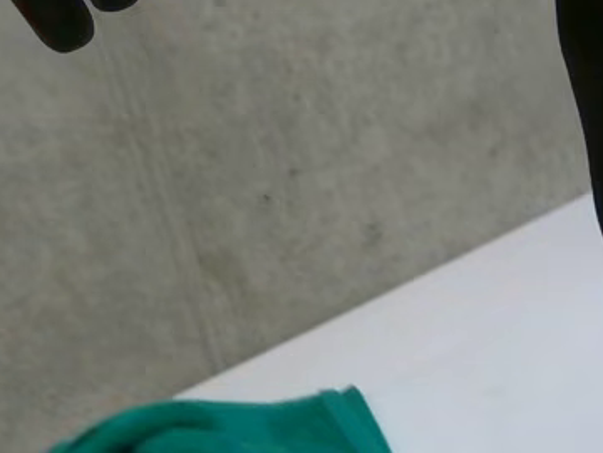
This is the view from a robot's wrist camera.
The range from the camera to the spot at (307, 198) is 70.2 cm.
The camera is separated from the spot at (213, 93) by 64.3 cm.
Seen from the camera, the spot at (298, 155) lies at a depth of 69.3 cm.
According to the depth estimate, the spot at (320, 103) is 69.9 cm from the camera.
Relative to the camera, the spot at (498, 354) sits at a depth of 55.4 cm.
